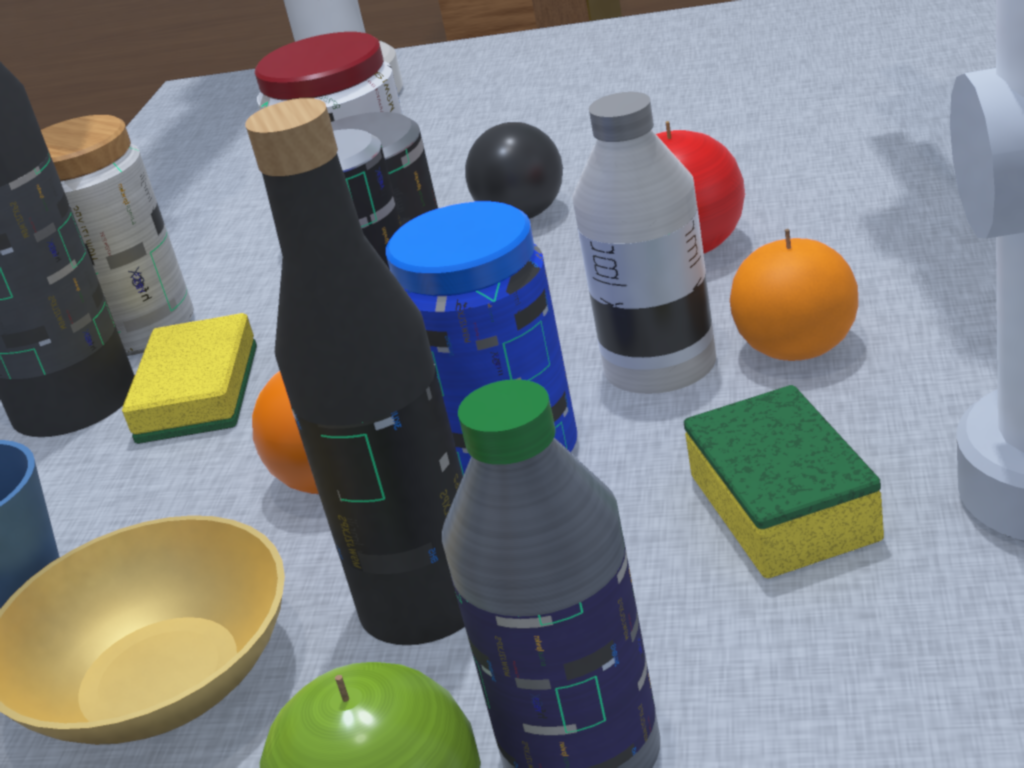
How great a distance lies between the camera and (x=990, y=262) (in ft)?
2.603

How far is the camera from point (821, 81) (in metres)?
1.053

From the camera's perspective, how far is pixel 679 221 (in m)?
0.701

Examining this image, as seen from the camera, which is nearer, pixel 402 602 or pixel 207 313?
pixel 402 602

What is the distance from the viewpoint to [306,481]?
2.282 feet

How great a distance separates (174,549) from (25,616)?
70 millimetres

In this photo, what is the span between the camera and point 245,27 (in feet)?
13.344

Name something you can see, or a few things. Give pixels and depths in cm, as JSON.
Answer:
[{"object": "bottle", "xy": [359, 385], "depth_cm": 54.7}, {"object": "sponge", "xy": [191, 379], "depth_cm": 80.0}]

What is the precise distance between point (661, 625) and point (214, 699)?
184mm

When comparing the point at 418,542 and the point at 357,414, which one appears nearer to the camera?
the point at 357,414

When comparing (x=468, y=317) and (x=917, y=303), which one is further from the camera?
(x=917, y=303)

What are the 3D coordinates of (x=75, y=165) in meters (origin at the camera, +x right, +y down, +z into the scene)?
(-0.249, -0.125, 0.822)

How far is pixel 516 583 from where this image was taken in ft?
1.535

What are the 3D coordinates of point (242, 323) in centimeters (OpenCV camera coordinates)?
(-15.8, -3.6, 84.7)

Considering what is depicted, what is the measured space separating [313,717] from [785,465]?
23.9cm

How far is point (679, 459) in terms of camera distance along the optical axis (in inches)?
27.28

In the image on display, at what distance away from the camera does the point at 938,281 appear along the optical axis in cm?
78.7

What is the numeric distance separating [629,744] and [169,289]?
18.97 inches
